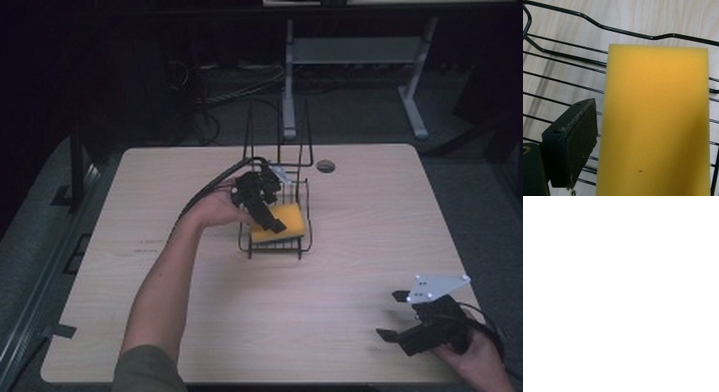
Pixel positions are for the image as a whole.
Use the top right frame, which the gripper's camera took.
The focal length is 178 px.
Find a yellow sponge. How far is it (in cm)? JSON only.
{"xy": [655, 122], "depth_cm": 11.1}
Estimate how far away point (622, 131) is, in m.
0.110
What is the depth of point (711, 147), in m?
0.175
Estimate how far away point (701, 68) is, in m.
0.119
